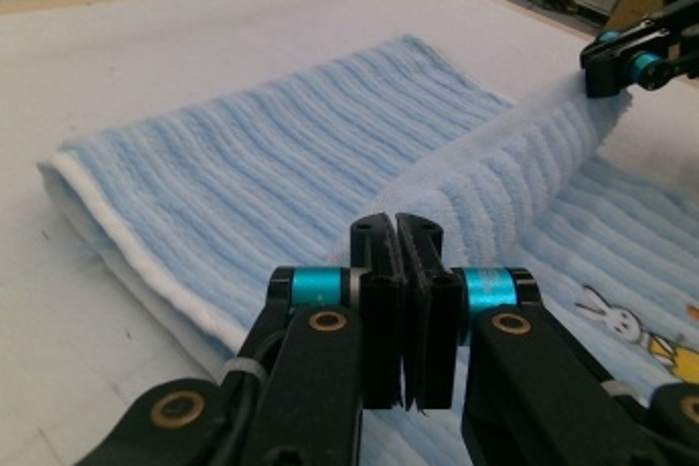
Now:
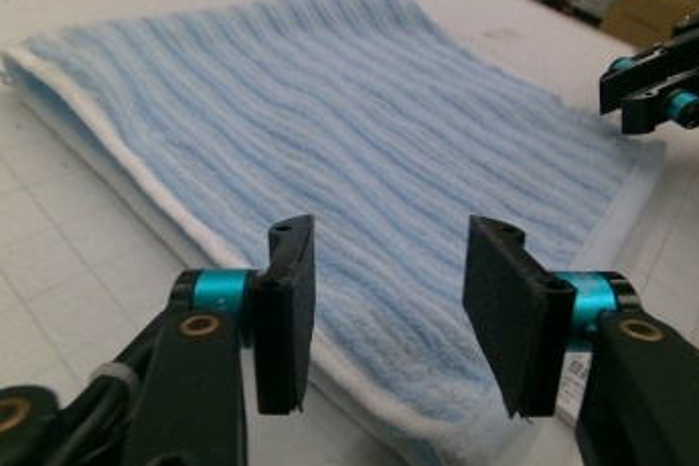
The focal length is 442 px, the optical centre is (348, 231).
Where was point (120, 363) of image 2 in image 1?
on the gripper
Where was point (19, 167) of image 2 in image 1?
hidden
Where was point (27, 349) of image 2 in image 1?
out of view
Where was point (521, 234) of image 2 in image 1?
on the gripper
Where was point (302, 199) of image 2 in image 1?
hidden
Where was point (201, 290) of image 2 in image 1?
on the gripper
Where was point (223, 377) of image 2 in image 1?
on the gripper
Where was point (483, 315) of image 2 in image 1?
on the gripper
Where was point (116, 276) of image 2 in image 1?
out of view
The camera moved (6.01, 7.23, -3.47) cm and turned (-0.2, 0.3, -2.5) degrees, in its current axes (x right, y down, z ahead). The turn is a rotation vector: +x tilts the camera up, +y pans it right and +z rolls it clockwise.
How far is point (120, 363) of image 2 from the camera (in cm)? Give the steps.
Same point in image 1: it moves with the camera, so can't triangulate
Estimated depth ≈ 6.5 cm
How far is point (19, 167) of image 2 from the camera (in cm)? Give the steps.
Same point in image 1: hidden, so can't triangulate
Estimated depth ≈ 16.4 cm
